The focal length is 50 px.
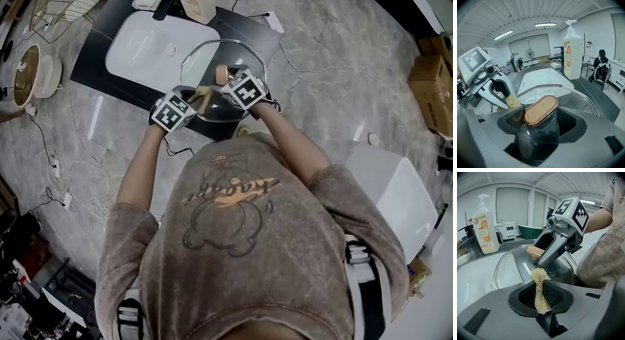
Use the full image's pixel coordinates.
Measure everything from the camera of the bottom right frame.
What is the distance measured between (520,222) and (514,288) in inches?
121.97

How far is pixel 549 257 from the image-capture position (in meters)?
0.113

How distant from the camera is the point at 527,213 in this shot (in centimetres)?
217.6

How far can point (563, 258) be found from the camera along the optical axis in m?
0.252

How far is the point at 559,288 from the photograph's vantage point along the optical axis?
67 mm

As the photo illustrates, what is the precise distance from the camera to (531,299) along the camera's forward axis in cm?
8.1

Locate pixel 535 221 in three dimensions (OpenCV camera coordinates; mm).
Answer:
(-357, -2119, 2692)

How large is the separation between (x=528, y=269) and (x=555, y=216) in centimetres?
19.3

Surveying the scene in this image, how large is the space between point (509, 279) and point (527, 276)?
0.203ft

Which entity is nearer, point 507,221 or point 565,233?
point 565,233

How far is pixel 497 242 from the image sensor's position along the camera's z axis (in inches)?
9.05

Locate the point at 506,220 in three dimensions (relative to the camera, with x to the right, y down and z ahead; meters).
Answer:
(-1.691, -1.739, 1.804)

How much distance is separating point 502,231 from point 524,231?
3.237 feet

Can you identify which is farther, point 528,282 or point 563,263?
point 563,263

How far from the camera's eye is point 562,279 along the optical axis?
16.2 centimetres

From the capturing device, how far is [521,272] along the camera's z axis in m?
0.166

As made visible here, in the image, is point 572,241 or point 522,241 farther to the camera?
point 522,241
